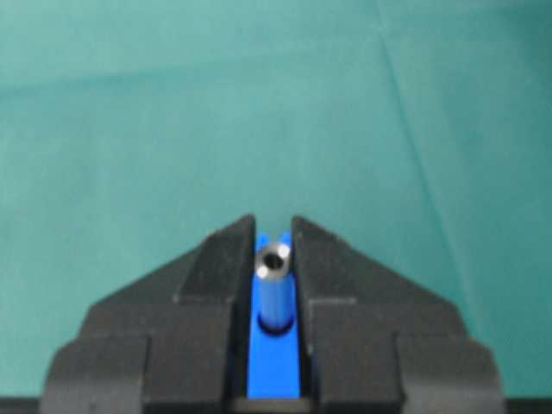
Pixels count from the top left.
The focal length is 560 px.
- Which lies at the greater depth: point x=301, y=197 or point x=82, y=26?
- point x=82, y=26
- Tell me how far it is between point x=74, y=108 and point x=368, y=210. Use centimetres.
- 16.4 cm
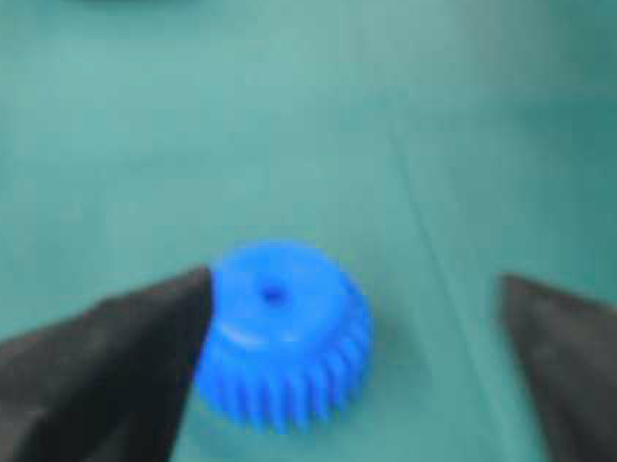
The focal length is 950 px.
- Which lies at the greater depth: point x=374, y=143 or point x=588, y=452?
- point x=374, y=143
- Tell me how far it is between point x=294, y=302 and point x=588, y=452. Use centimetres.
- 26.5 cm
